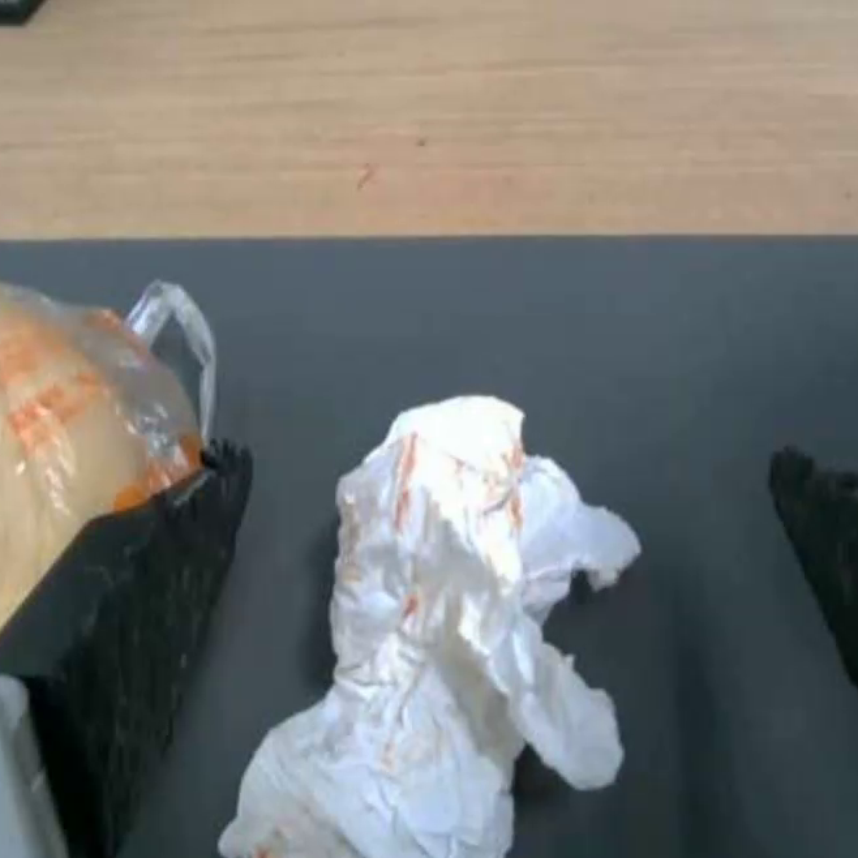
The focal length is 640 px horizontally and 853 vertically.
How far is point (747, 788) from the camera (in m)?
0.119
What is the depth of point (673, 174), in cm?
24.3
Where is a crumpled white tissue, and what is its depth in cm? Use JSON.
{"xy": [446, 639], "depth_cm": 10.1}
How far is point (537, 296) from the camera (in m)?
0.195
